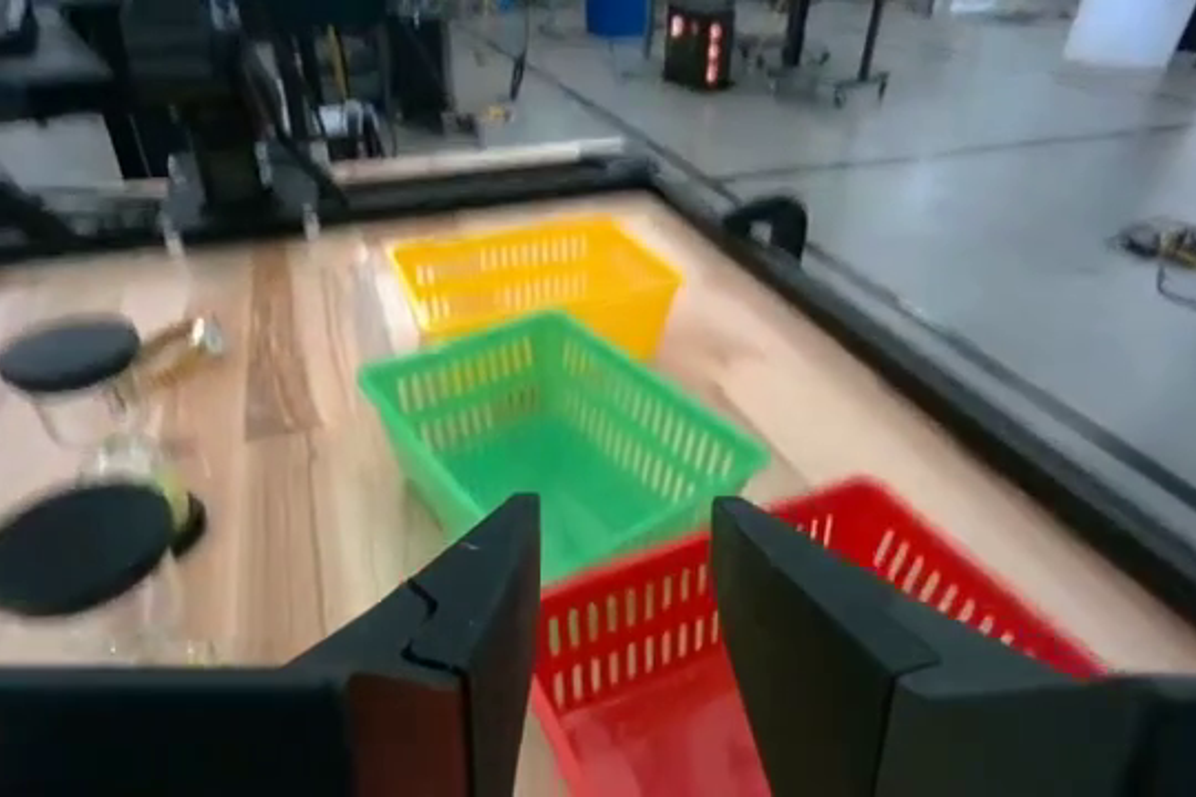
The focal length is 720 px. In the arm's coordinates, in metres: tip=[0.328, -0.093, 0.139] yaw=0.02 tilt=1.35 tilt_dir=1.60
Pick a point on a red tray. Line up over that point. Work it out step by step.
Red tray: at (665, 727)
Where the gripper would land: below the picture
Error right in the picture ≈ 0.025 m
Error up in the picture ≈ 0.063 m
Picture right, in the arm's axes = (cos(yaw), sin(yaw)) = (cos(0.02), sin(0.02)) = (1.000, 0.020)
Picture up, in the arm's axes = (-sin(yaw), cos(yaw)) = (-0.020, 1.000)
Move = error right × picture right + error up × picture up = 0.025 × (1.000, 0.020) + 0.063 × (-0.020, 1.000) = (0.024, 0.064) m
Target = tip + move = (0.328, -0.093) + (0.024, 0.064) = (0.352, -0.029) m
Length of the move = √(0.024² + 0.064²) = 0.068 m
Lined up before moving (within 0.02 m)? 0.068 ≥ 0.02, so no
